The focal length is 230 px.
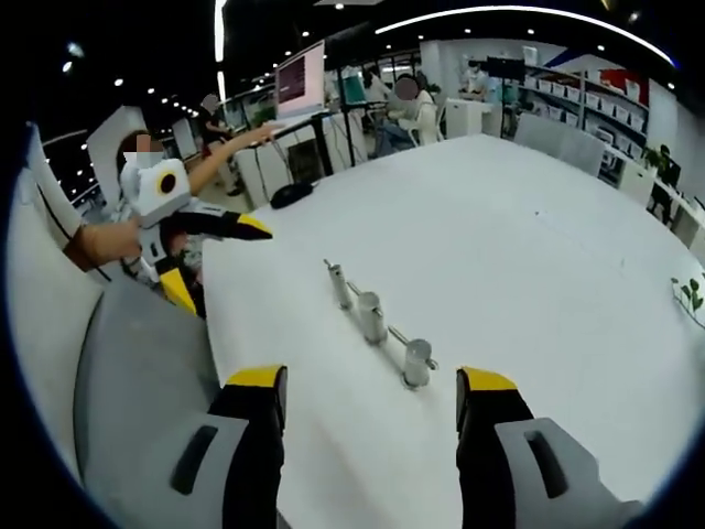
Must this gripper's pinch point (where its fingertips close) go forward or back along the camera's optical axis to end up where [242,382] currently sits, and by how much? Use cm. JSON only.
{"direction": "back", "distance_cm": 4.3}

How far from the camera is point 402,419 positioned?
0.174m

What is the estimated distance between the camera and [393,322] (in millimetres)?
251

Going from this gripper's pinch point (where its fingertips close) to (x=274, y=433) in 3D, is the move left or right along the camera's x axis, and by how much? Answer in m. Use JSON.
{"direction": "left", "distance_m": 0.039}

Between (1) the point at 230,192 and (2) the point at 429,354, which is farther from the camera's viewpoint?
(1) the point at 230,192

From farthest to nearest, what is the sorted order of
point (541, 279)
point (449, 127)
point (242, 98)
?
point (242, 98) → point (449, 127) → point (541, 279)

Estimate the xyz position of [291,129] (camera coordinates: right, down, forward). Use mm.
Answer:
(-203, -388, 546)

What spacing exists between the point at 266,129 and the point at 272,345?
0.552 m

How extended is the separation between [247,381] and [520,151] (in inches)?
40.11

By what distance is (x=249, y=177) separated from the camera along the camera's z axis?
1.966 metres

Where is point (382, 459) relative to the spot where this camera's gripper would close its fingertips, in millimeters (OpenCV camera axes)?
(12, 98, 23)

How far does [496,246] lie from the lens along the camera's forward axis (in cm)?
31.5

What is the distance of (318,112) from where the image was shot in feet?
1.813

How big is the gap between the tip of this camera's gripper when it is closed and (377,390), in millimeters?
90

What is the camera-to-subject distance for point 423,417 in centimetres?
17.2

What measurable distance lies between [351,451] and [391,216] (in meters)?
0.360

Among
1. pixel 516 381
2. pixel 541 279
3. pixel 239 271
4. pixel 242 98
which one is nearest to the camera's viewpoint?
pixel 516 381

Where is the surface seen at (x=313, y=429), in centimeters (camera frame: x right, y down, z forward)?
(-4.7, 14.8, 17.5)

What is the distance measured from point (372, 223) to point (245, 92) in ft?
19.381

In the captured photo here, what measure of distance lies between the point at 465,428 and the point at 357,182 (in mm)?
549

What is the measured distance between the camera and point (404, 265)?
1.031 ft

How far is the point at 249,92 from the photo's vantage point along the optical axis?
377.3cm

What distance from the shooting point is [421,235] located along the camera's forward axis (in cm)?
35.7

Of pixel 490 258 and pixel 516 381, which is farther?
pixel 490 258

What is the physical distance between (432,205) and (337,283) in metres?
0.272

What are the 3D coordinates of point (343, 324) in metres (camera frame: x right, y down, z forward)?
(-0.024, 0.063, 0.259)

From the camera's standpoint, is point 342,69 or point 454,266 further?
point 342,69
